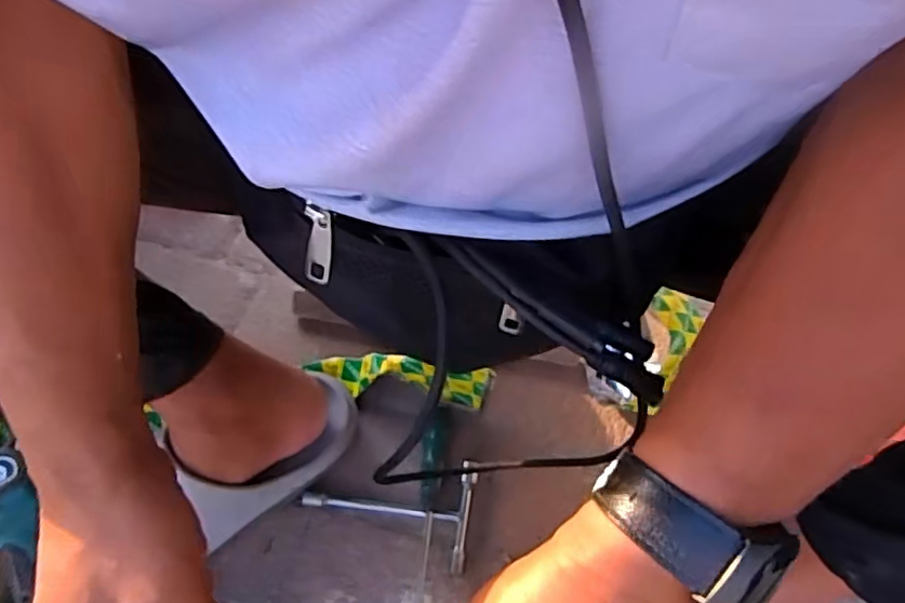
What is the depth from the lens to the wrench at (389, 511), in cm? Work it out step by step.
Edge pixels: (300, 502), (469, 526)
Physical size across the view ≈ 14.6 cm
Apparent size = √((469 − 300)² + (526 − 502)²) = 171 px
Focal length ≈ 670 px
Depth = focal length × physical size ÷ apparent size = 670 × 14.6 ÷ 171 = 57.2 cm
